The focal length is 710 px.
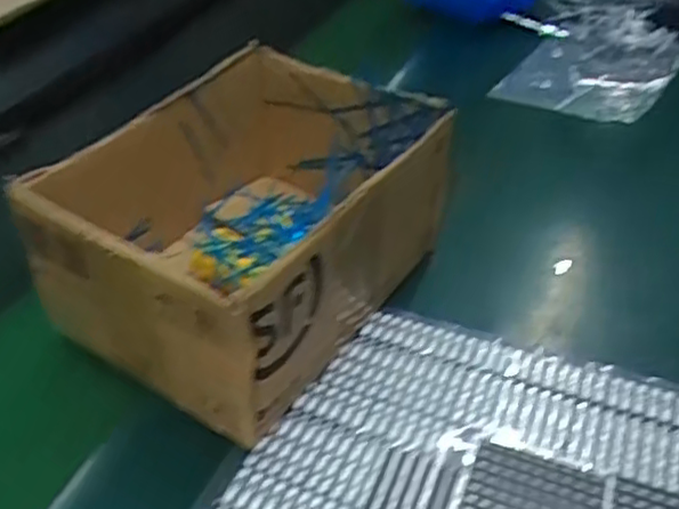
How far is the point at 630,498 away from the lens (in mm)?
327

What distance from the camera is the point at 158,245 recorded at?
17.67 inches

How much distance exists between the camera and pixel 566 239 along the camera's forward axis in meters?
0.811

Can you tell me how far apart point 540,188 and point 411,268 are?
0.321 m

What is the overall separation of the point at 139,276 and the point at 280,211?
5.83 inches

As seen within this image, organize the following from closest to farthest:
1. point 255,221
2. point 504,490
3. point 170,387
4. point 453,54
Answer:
1. point 504,490
2. point 170,387
3. point 255,221
4. point 453,54

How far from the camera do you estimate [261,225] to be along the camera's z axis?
1.434ft

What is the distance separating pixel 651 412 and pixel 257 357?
20.4 cm

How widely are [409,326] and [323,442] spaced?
0.093 m

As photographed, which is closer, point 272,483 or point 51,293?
point 272,483

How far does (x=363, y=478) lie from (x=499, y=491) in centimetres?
6.3

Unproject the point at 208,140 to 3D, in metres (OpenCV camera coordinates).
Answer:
(-0.087, -0.075, 0.470)

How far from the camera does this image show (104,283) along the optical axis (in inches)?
13.40

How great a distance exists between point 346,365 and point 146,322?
116mm

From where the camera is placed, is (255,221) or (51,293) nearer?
(51,293)

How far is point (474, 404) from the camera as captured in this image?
0.368 metres

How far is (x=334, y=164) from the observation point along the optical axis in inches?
19.04

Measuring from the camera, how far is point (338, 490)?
0.335 m

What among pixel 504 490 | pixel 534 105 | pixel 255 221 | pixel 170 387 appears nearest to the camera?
pixel 504 490

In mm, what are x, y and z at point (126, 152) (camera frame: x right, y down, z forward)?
(-129, -62, 427)

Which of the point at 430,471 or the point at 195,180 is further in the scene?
the point at 195,180

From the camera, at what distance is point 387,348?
40.6cm

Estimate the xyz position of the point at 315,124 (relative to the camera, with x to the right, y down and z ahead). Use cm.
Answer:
(-1.6, -8.6, 47.0)
